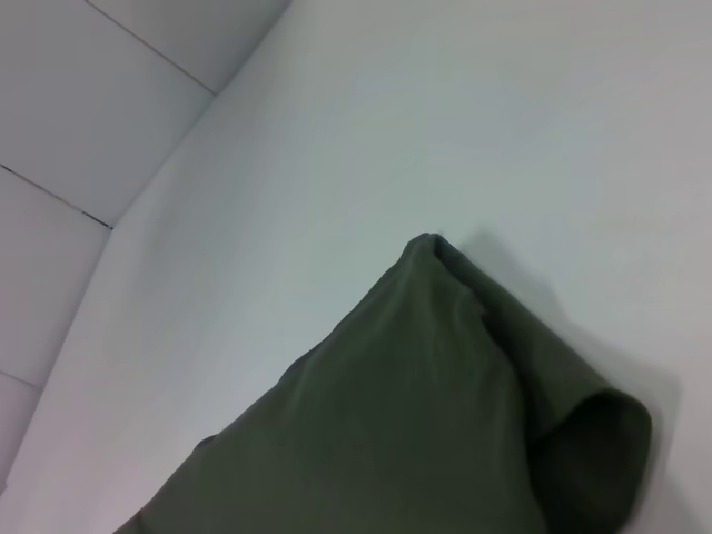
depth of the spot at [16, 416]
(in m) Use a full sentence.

Measured from the camera, the spot at [16, 416] is 1.065m away.

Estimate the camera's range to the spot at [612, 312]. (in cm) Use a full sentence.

Along the camera's viewing axis, the spot at [612, 312] is 25.0cm out.

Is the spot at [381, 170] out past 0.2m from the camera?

yes

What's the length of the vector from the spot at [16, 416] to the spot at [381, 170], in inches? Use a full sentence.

The distance of the spot at [16, 416] from the spot at [381, 170] is about 34.2in.

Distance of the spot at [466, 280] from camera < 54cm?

yes

